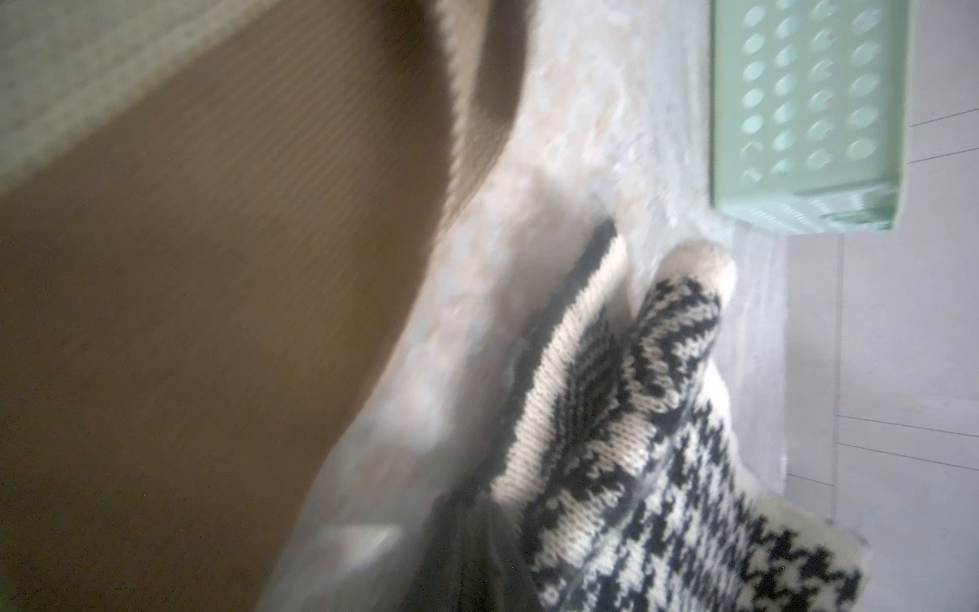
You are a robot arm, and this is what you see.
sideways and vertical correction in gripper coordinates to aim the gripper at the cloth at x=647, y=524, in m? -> Right 0.061 m / down 0.034 m
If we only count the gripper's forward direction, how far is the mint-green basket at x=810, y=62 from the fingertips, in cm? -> 16.2 cm
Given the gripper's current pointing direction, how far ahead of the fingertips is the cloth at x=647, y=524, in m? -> 0.017 m
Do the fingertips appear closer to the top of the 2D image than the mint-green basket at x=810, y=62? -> No
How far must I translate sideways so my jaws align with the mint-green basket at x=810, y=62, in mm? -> Right 180 mm
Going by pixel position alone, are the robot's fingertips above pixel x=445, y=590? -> Yes
